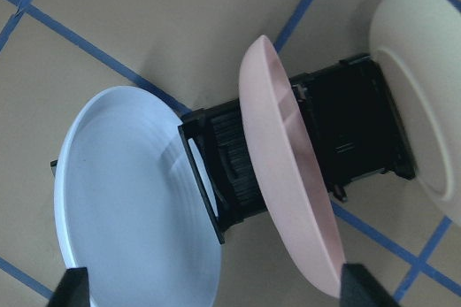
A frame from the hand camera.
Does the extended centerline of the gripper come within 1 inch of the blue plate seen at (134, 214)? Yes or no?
no
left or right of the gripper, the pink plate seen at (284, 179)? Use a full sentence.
In the photo, the pink plate seen at (284, 179) is found to the right of the gripper.
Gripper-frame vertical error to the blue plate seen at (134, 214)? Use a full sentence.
The up/down offset of the blue plate seen at (134, 214) from the tool axis, in the gripper's own frame, is 1.3 inches down.
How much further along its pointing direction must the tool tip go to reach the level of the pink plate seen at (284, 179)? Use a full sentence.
Measured along the approach axis, the fingertips are short of the pink plate seen at (284, 179) by 3.3 inches.
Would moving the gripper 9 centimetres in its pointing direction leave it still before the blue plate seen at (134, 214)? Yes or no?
yes
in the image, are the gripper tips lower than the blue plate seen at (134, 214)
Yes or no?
Yes.
